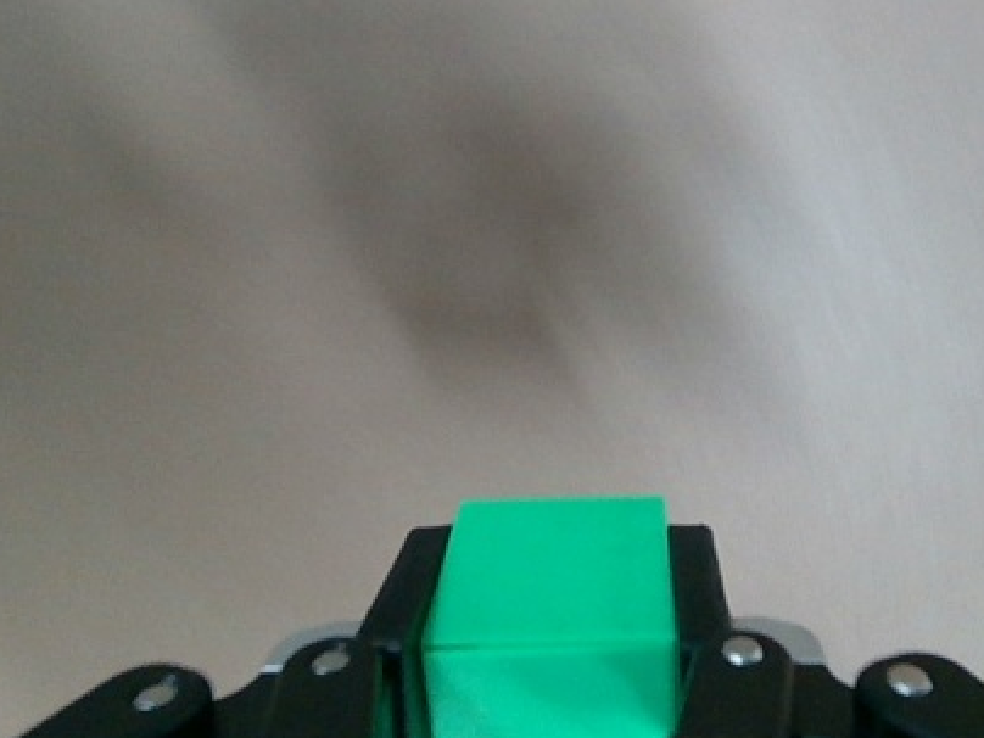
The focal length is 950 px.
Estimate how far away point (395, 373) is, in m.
0.26
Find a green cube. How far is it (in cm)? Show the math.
Pixel: (549, 653)
Opposite edges: (425, 656), (675, 656)
Span in pixels = 675 - 425 = 250 px
True span ≈ 3.3 cm
Depth = focal length × true span / span in pixels = 950 × 3.3 / 250 = 12.5 cm
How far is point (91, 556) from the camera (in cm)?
27.4
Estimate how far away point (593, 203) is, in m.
0.26
